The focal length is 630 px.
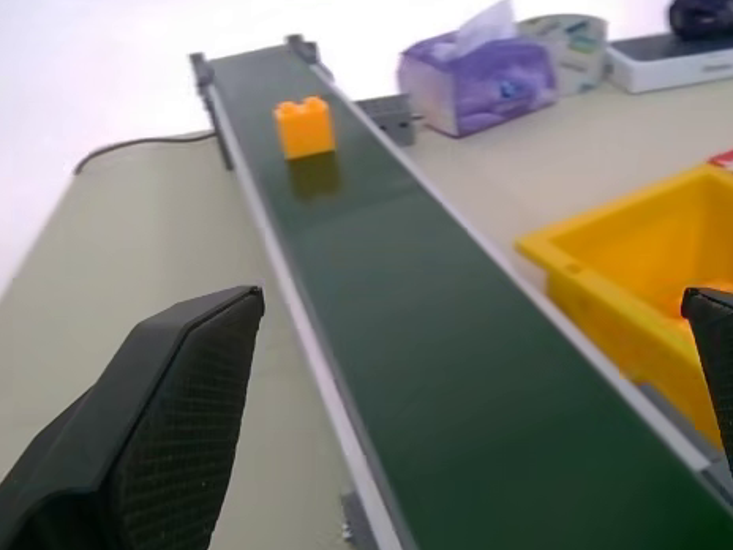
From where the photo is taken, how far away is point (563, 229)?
26.5 cm

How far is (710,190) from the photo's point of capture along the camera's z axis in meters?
0.290

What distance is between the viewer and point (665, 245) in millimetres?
295

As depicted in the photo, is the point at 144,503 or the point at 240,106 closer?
the point at 144,503

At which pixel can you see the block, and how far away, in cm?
[304,125], 37.4 cm

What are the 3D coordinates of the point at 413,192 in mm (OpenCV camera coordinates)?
(24, -43, 324)

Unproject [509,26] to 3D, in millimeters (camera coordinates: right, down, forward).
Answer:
(131, -230, 559)

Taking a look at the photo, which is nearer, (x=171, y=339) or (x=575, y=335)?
(x=171, y=339)

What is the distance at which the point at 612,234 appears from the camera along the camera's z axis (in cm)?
27.8

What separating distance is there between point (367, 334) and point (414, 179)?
0.130 meters

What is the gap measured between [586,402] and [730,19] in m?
0.569

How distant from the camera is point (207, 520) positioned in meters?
0.080

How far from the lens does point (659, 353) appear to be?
7.99 inches

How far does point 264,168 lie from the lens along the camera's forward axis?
37.6cm

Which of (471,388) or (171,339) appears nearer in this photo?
(171,339)

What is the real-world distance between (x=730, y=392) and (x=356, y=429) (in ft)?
0.408

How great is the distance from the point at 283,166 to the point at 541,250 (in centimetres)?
17.8

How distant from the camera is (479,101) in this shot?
1.729ft
